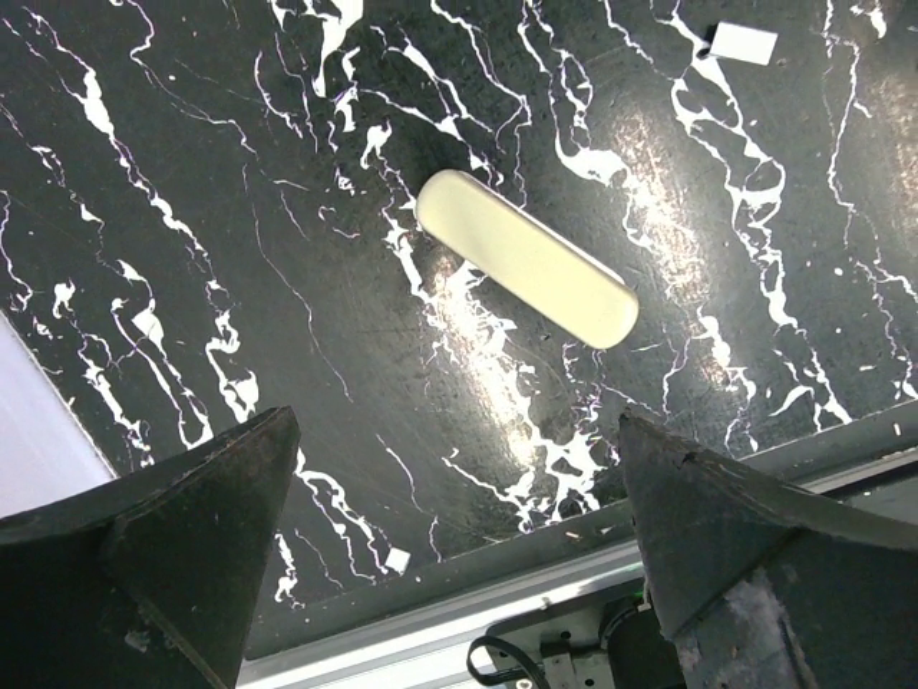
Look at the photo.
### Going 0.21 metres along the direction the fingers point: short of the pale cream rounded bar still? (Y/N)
N

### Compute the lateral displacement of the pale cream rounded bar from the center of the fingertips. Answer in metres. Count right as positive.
+0.025

